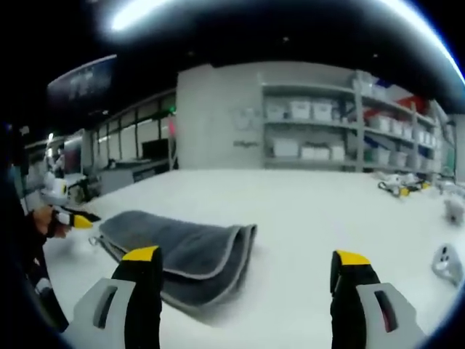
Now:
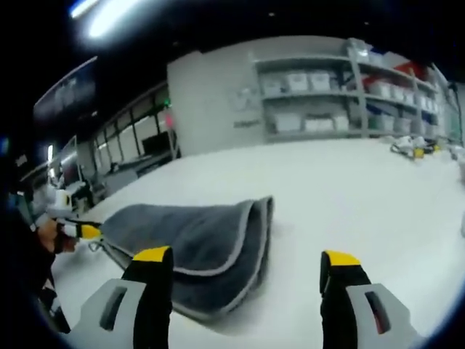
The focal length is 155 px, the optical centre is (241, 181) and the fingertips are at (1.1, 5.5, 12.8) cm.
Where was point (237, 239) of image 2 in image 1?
[225, 255]
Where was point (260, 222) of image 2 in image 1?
[243, 244]
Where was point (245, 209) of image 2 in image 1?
[233, 232]
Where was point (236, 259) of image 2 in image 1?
[222, 269]
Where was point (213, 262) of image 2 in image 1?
[204, 270]
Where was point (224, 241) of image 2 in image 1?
[215, 255]
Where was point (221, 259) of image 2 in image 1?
[210, 268]
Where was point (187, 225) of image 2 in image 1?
[184, 239]
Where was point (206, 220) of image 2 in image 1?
[202, 237]
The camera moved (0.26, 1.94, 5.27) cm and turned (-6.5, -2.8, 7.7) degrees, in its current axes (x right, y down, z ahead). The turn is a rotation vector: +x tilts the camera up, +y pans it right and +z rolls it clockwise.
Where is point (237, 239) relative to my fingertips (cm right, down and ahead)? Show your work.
In image 1: (225, 255)
Lens distortion: small
Without the rotation = (225, 255) rotated by (6.5, 2.8, -7.7) degrees = (242, 235)
Shift in x = 242 − 237 = 5 px, too small to triangulate
Estimated depth ≈ 16.0 cm
Right of the camera ≈ -0.4 cm
Down from the camera ≈ 6.3 cm
Offset = (right, down, depth) − fingertips = (-0.4, 6.3, 16.0) − (1.1, 5.5, 12.8) = (-1.5, 0.8, 3.2) cm
Between the fingers? no
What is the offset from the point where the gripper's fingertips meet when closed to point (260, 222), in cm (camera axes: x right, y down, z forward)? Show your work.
In image 1: (243, 244)
Lens distortion: small
Without the rotation = (243, 244) rotated by (6.5, 2.8, -7.7) degrees = (257, 223)
Shift in x = 257 − 260 = -3 px, too small to triangulate
Estimated depth ≈ 18.1 cm
Right of the camera = (x − centre x) × depth / focal length = (260 − 241) × 18.1 / 155 = 2.2 cm
Down from the camera = (y − centre y) × depth / focal length = (222 − 181) × 18.1 / 155 = 4.8 cm
Offset = (right, down, depth) − fingertips = (2.2, 4.8, 18.1) − (1.1, 5.5, 12.8) = (1.1, -0.7, 5.3) cm
Between the fingers? no
